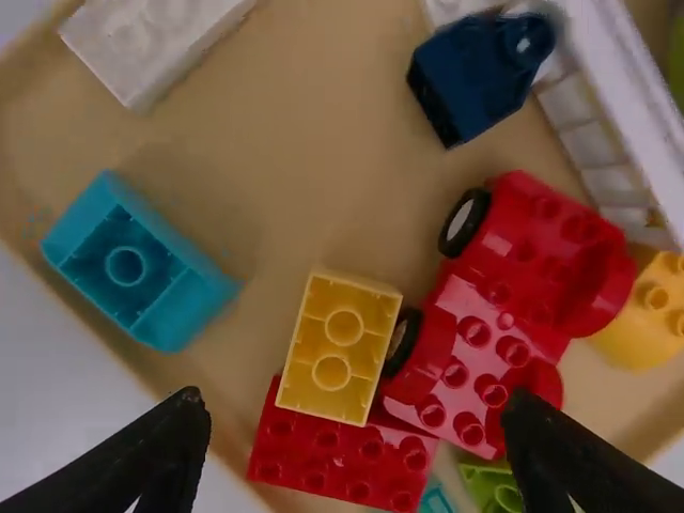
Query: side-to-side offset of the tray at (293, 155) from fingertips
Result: left by 0.9 inches
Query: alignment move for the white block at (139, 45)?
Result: left by 2.9 inches, then up by 3.0 inches
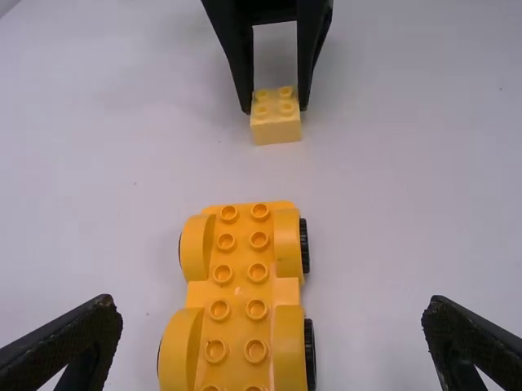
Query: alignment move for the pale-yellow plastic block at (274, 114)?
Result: right by 0.1 inches, then up by 1.2 inches
